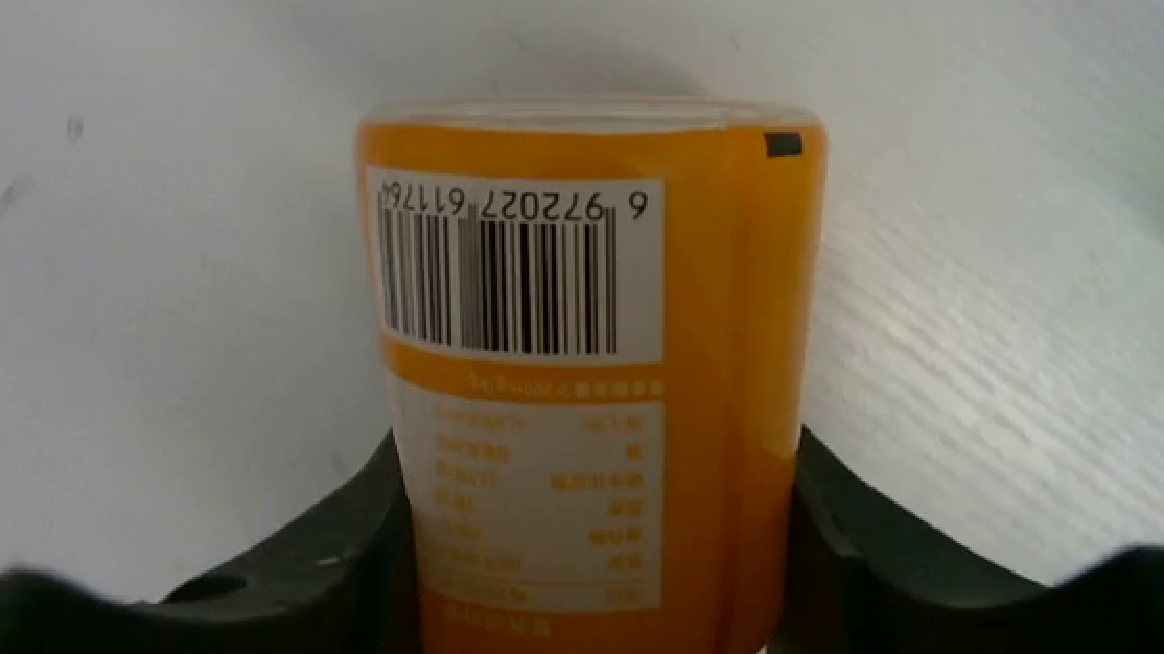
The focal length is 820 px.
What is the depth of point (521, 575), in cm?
9.9
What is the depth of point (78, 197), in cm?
17.9
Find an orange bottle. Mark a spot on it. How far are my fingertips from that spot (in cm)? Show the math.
Where the fingertips would meet: at (609, 429), depth ≈ 14.9 cm
Orange bottle: at (594, 264), depth ≈ 8.8 cm
Forward = object depth − fingertip depth = 8.8 − 14.9 = -6.1 cm
Right of the fingertips ≈ -0.1 cm
Down from the fingertips ≈ -2.7 cm
Straight-line distance = √(forward² + right² + down²) = √((-6.1)² + (-0.1)² + (-2.7)²) = 6.7 cm
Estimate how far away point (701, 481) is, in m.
0.098
